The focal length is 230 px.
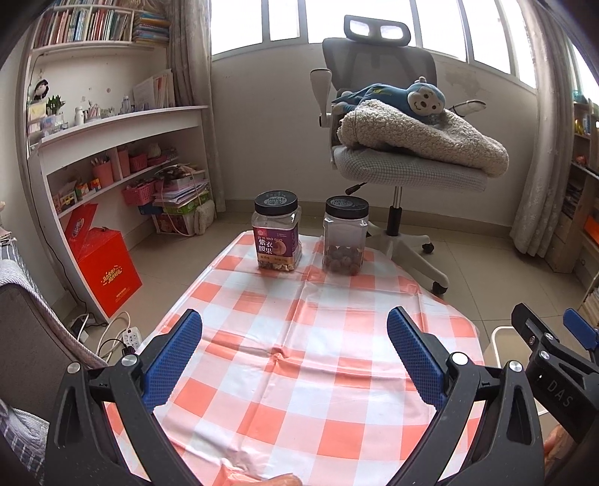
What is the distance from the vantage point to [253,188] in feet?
4.741

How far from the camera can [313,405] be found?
27.6 cm

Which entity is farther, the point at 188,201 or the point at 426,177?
the point at 188,201

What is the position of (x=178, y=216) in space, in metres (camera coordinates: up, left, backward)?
(0.189, 0.700, -1.252)

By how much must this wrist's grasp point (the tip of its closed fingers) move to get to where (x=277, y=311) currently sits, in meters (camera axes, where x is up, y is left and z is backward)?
(-0.090, 0.034, -0.311)

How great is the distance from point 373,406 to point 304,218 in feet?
4.101

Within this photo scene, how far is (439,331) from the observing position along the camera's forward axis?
0.358 metres

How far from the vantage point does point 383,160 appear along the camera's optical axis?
1.646ft

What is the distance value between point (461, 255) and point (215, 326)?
1.218 meters

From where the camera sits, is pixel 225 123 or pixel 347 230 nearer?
pixel 347 230

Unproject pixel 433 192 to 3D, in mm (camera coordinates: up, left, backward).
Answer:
(334, -841, -1192)

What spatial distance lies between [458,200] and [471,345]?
1194 mm

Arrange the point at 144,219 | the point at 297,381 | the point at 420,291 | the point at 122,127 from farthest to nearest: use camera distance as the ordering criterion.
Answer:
the point at 144,219 → the point at 122,127 → the point at 420,291 → the point at 297,381

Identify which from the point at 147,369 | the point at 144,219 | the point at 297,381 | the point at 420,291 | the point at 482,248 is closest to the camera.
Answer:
the point at 147,369

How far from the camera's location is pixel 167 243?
1.263 metres

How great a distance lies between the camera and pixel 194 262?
108.3cm

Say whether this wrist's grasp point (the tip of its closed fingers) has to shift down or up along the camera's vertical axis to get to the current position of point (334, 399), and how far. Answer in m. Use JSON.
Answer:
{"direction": "down", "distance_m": 0.187}

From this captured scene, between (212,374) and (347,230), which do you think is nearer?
(212,374)

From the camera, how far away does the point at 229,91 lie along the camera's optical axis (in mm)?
1127

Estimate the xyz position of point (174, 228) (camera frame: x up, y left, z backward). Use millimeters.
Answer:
(117, 746, -1295)

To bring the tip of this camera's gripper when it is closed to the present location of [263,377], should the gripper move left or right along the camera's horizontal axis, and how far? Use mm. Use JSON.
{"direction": "left", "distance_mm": 48}

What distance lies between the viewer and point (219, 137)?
129.4cm

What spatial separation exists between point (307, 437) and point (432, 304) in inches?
14.03

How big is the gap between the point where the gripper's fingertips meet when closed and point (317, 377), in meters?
0.252

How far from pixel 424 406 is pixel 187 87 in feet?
5.521

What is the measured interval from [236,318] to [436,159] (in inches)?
24.31

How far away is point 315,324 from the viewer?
409 mm
